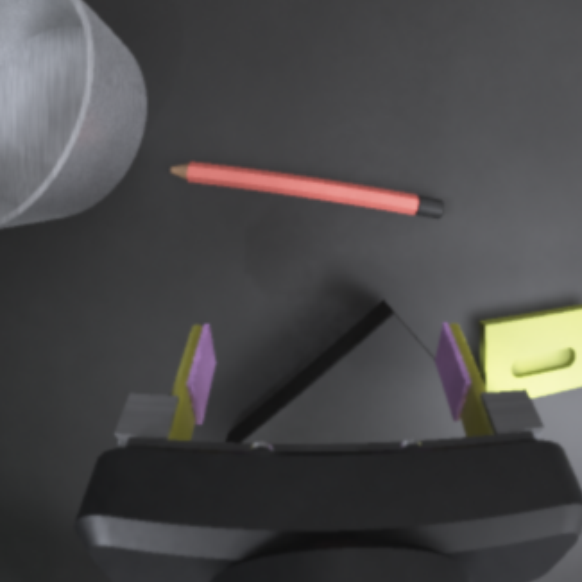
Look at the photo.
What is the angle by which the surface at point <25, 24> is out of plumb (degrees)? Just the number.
3
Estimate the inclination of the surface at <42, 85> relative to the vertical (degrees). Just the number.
90
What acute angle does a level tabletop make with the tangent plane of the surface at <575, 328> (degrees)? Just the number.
0
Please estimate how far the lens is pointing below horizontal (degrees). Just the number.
80
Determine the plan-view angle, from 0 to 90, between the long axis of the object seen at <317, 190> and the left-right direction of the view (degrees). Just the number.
8
